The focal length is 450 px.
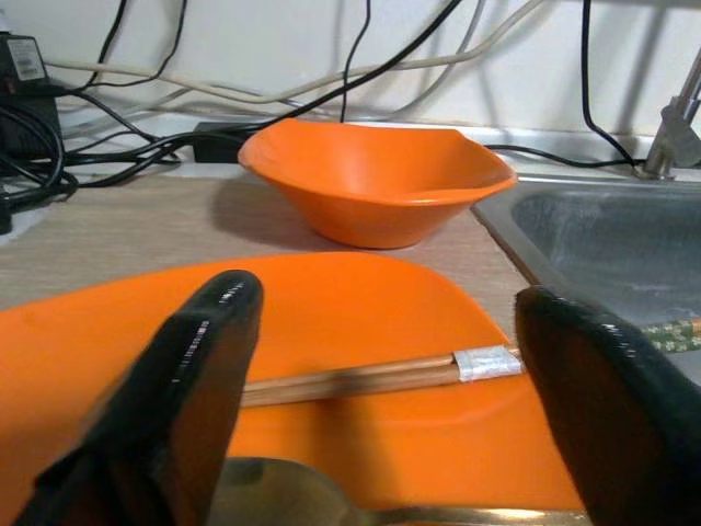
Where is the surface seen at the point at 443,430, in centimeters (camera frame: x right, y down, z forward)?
(3.1, 6.0, 16.1)

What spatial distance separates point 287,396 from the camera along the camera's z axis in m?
0.169

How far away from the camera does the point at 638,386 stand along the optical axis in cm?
6.3

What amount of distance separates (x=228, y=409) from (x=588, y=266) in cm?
52.8

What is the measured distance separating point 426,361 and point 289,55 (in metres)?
0.408

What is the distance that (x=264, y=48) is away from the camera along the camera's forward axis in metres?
0.471

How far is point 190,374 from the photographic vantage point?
64mm

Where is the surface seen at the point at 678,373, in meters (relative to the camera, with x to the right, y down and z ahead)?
(0.046, 0.015, 0.063)

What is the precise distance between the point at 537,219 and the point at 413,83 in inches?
8.15

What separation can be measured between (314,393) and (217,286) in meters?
0.094

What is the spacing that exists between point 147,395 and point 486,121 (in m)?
0.551

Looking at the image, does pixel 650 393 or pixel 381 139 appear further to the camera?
pixel 381 139

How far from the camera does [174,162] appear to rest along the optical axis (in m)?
0.443

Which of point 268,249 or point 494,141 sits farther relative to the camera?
point 494,141

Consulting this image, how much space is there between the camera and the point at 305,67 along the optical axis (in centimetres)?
48.3

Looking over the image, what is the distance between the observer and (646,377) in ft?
0.207

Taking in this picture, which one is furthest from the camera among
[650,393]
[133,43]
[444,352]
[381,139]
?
[133,43]

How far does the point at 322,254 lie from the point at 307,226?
68mm

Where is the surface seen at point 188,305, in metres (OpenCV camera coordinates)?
(-0.031, 0.007, 0.081)

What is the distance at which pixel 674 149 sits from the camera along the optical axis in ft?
1.558

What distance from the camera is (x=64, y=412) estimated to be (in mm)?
153

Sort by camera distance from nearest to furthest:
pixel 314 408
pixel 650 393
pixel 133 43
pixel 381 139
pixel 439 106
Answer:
1. pixel 650 393
2. pixel 314 408
3. pixel 381 139
4. pixel 133 43
5. pixel 439 106
